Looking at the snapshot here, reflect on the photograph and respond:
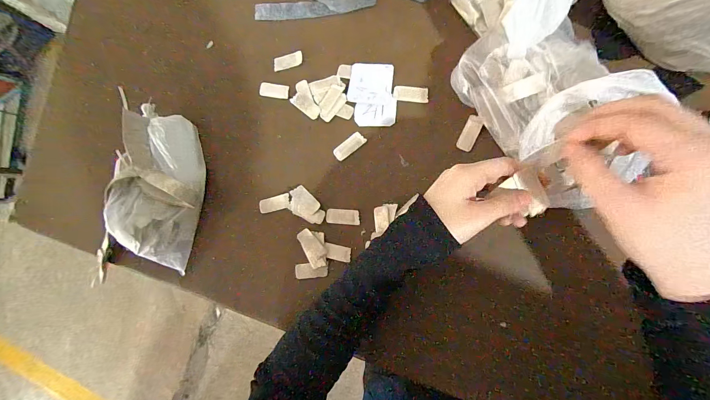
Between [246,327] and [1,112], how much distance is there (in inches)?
52.98

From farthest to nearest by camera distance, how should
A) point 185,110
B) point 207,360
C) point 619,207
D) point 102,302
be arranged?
1. point 102,302
2. point 207,360
3. point 185,110
4. point 619,207

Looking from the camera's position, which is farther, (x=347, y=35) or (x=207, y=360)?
(x=207, y=360)

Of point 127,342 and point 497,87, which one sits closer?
point 497,87

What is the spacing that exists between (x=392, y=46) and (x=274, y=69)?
15.5 centimetres

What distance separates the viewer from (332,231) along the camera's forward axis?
1.248 feet

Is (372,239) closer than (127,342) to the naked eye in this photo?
Yes

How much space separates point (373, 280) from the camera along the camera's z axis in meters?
0.373

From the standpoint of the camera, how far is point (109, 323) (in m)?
1.273

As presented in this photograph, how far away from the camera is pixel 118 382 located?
125.4cm

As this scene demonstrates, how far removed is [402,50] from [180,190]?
0.323 m

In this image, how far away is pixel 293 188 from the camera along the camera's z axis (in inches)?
15.48

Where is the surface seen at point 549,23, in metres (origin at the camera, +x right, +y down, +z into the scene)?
(0.166, -0.150, 0.262)

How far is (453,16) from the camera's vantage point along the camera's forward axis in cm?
36.1

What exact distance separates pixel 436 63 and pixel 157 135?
35.7 centimetres

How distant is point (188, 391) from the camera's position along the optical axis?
117.0cm

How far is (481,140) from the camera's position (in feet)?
1.155

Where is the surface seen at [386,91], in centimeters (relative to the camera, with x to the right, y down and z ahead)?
(3.9, -13.2, 37.6)

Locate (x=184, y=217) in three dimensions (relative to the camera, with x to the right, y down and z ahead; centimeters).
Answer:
(-21.8, 2.3, 39.5)

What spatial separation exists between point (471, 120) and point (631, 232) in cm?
19.4

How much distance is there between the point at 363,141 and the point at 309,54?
0.136 m

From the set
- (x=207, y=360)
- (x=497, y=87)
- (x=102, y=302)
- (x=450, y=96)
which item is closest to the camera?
(x=497, y=87)

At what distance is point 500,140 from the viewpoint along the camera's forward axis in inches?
13.19
